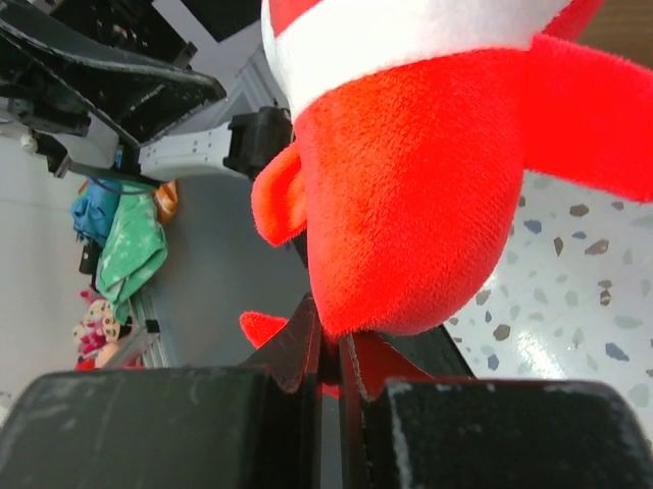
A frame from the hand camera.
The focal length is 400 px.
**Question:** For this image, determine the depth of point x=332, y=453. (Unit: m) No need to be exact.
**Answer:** ~0.51 m

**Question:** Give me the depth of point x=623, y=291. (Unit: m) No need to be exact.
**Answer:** ~0.35 m

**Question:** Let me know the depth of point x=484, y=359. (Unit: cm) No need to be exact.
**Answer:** ~42 cm

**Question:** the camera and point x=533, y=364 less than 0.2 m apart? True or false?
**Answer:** false

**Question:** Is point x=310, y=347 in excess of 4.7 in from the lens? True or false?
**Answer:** false

